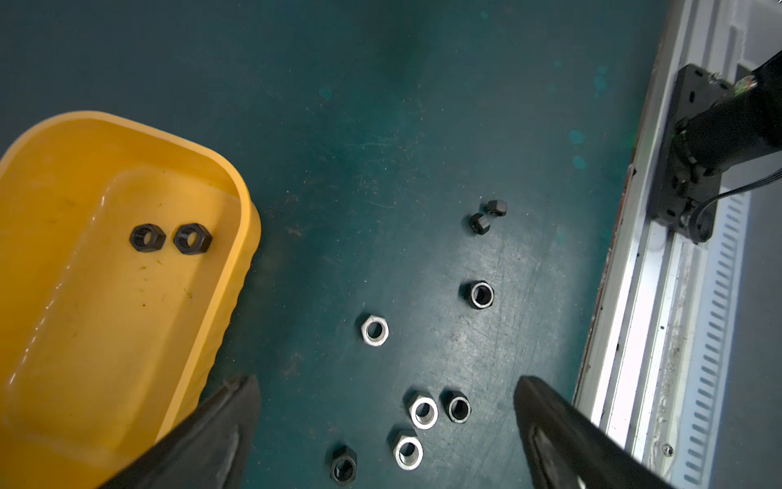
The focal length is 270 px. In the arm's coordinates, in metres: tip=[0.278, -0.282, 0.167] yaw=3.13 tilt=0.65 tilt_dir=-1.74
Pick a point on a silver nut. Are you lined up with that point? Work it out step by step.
Silver nut: at (422, 406)
Where the gripper would land if lowered vertically: (367, 329)
Offset right in the picture ≈ 0.049 m
Offset up in the picture ≈ -0.063 m
Picture right, in the arm's axes = (cos(yaw), sin(yaw)) = (cos(3.13), sin(3.13)) = (-1.000, 0.012)
Picture up, in the arm's axes = (-sin(yaw), cos(yaw)) = (-0.012, -1.000)
Move = offset right · picture right + offset up · picture up = 0.049 · (-1.000, 0.012) + (-0.063) · (-0.012, -1.000) = (-0.048, 0.064) m
Goal = tip + move = (0.278, -0.282) + (-0.048, 0.064) = (0.230, -0.218) m
Distance to move = √((-0.048)² + 0.064²) = 0.080 m
Lined up (within 0.02 m)? 0.080 ≥ 0.02, so no
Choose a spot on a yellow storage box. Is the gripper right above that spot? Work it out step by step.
Yellow storage box: at (115, 320)
Where the gripper would land if lowered vertically: (367, 329)
Offset right in the picture ≈ -0.207 m
Offset up in the picture ≈ 0.011 m
Picture right, in the arm's axes = (cos(yaw), sin(yaw)) = (cos(3.13), sin(3.13)) = (-1.000, 0.012)
Picture up, in the arm's axes = (-sin(yaw), cos(yaw)) = (-0.012, -1.000)
Move = offset right · picture right + offset up · picture up = -0.207 · (-1.000, 0.012) + 0.011 · (-0.012, -1.000) = (0.207, -0.013) m
Goal = tip + move = (0.278, -0.282) + (0.207, -0.013) = (0.485, -0.295) m
Distance to move = √(0.207² + (-0.013)²) = 0.207 m
Lined up (within 0.02 m)? 0.207 ≥ 0.02, so no
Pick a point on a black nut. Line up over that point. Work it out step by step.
Black nut: at (191, 238)
Where the gripper would land if lowered vertically: (367, 329)
Offset right in the picture ≈ -0.155 m
Offset up in the picture ≈ 0.075 m
Picture right, in the arm's axes = (cos(yaw), sin(yaw)) = (cos(3.13), sin(3.13)) = (-1.000, 0.012)
Picture up, in the arm's axes = (-sin(yaw), cos(yaw)) = (-0.012, -1.000)
Move = offset right · picture right + offset up · picture up = -0.155 · (-1.000, 0.012) + 0.075 · (-0.012, -1.000) = (0.154, -0.077) m
Goal = tip + move = (0.278, -0.282) + (0.154, -0.077) = (0.432, -0.359) m
Distance to move = √(0.154² + (-0.077)²) = 0.172 m
Lined up to begin with (within 0.02 m)? 0.172 ≥ 0.02, so no
